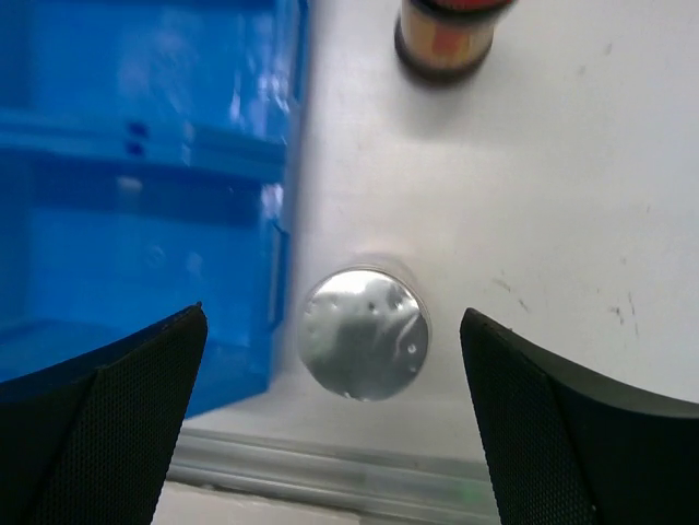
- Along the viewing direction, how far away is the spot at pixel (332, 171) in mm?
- 324 mm.
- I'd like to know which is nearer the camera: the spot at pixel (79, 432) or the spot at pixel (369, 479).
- The spot at pixel (79, 432).
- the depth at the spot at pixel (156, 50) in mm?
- 325 mm.
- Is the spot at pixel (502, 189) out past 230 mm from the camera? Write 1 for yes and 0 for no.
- 1
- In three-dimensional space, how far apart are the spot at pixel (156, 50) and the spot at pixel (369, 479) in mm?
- 379 mm.
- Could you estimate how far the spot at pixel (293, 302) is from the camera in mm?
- 337 mm.
